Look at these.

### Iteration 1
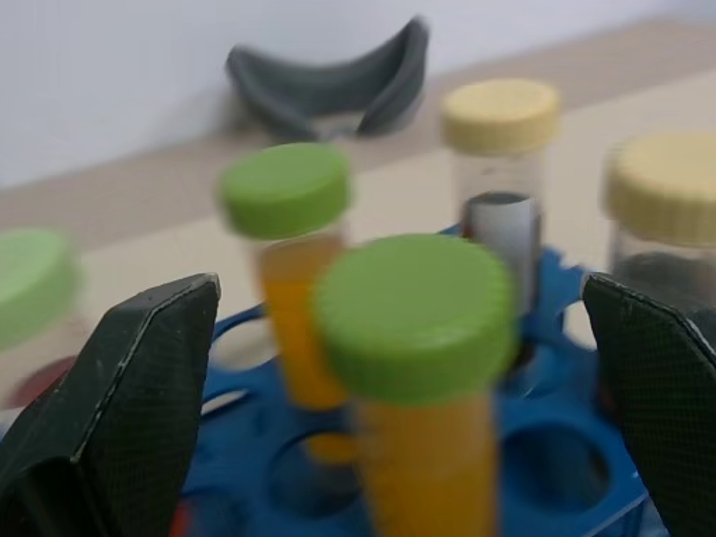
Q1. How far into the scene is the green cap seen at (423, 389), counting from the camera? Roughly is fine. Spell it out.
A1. Nine centimetres

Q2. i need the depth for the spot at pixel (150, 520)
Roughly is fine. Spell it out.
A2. Seven centimetres

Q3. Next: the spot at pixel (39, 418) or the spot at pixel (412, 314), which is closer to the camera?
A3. The spot at pixel (39, 418)


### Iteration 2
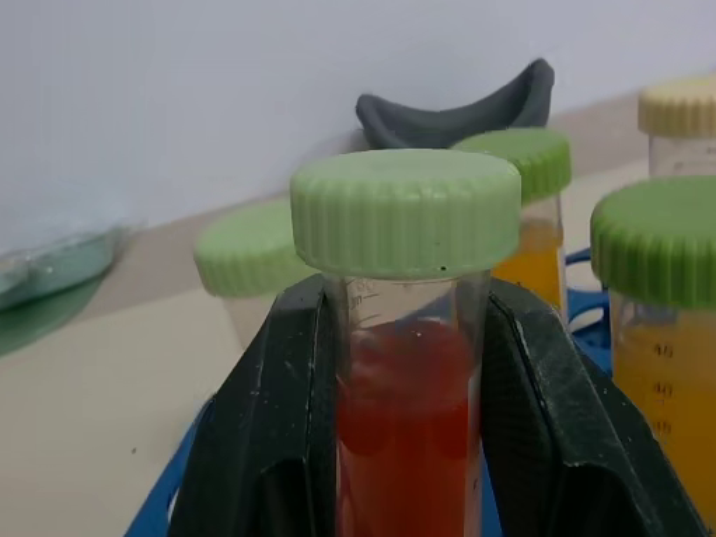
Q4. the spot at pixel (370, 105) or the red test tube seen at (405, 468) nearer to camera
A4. The red test tube seen at (405, 468)

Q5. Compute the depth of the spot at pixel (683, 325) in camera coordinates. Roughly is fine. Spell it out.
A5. Eleven centimetres

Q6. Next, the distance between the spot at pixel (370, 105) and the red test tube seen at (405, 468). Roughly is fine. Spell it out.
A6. Forty-eight centimetres

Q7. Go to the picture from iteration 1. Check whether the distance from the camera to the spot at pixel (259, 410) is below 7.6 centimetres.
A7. No

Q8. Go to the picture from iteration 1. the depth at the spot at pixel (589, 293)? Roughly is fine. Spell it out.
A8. Ten centimetres

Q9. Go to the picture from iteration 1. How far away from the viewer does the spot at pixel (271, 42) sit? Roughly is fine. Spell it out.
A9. Fifty-two centimetres

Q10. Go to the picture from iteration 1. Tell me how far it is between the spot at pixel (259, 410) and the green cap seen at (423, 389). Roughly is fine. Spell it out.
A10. Ten centimetres

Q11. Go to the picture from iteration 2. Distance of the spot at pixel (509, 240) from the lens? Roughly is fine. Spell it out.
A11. Seven centimetres

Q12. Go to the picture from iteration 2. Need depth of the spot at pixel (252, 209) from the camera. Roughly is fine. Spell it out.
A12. Fifteen centimetres

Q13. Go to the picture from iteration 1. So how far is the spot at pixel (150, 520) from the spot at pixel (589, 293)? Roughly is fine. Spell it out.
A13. Eight centimetres

